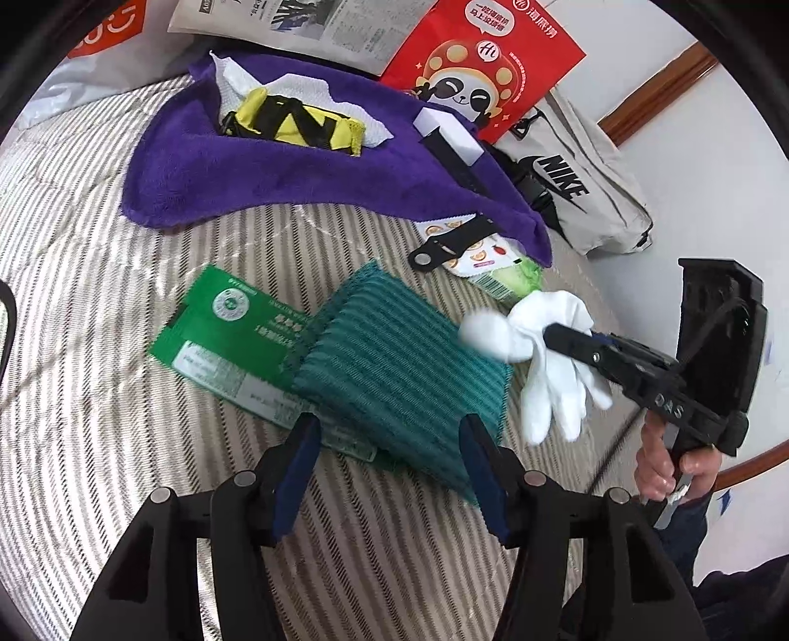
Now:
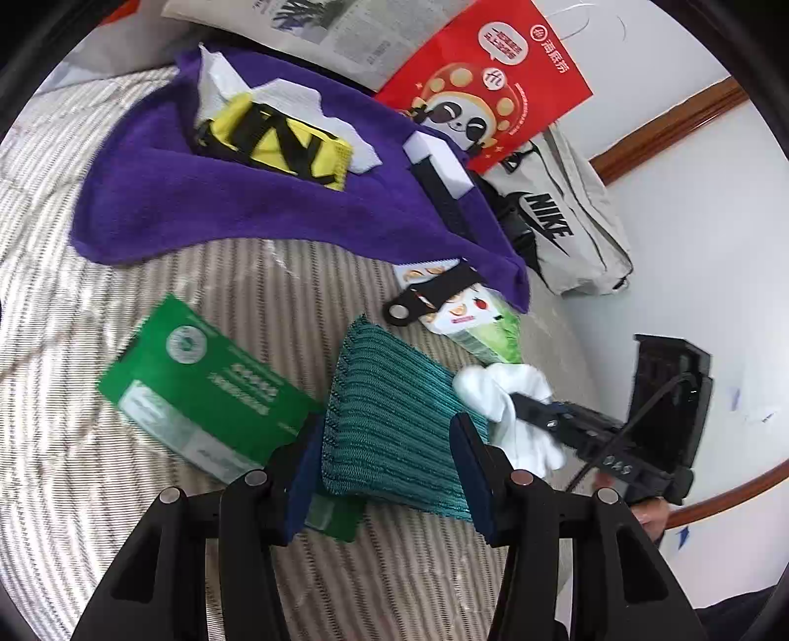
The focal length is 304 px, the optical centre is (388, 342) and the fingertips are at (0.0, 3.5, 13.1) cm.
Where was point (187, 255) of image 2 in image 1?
[227, 219]
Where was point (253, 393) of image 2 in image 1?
[297, 339]
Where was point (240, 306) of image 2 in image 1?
[278, 260]
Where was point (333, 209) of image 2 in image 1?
[353, 173]
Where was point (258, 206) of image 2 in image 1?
[285, 176]
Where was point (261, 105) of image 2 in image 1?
[276, 97]
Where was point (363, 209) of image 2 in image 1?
[381, 172]
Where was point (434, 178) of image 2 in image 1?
[445, 147]
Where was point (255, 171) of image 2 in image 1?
[281, 145]
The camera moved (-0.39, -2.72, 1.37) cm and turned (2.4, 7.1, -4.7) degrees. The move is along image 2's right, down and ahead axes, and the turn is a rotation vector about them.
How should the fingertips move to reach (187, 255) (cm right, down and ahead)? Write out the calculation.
In image 1: (227, 219)
Lens distortion: too large to triangulate
Depth by eye ≈ 11.8 cm
Right of the camera ≈ -9.7 cm
Down from the camera ≈ -4.2 cm
From the fingertips = (right, down, depth) − fingertips = (-9.7, -4.2, 11.8) − (0.0, 3.5, 13.1) = (-9.7, -7.7, -1.3) cm
Between the fingers? no
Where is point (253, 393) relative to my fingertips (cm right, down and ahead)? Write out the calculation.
In image 1: (297, 339)
Lens distortion: too large to triangulate
Depth by eye ≈ 11.7 cm
Right of the camera ≈ -5.7 cm
Down from the camera ≈ 2.1 cm
From the fingertips = (right, down, depth) − fingertips = (-5.7, 2.1, 11.7) − (0.0, 3.5, 13.1) = (-5.7, -1.4, -1.4) cm
Between the fingers? no
